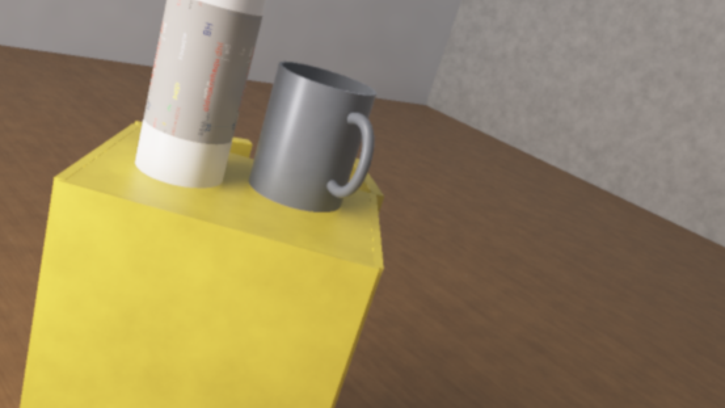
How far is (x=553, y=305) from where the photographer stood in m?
1.83

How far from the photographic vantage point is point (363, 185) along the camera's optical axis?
2.406 ft

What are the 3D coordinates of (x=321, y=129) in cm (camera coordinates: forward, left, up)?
(56.5, 3.5, 6.4)

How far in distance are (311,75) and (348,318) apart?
0.24 meters

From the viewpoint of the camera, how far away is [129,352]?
542 millimetres

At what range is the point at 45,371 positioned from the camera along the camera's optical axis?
0.55 meters

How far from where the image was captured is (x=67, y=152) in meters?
1.78

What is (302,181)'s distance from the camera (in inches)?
22.82

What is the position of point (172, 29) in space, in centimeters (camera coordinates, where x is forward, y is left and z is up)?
(52.1, 14.9, 13.6)

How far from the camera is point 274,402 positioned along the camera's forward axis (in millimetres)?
559

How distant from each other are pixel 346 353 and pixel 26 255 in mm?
942

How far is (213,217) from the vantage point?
517 mm

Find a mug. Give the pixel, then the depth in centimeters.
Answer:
(313, 138), 56.7 centimeters
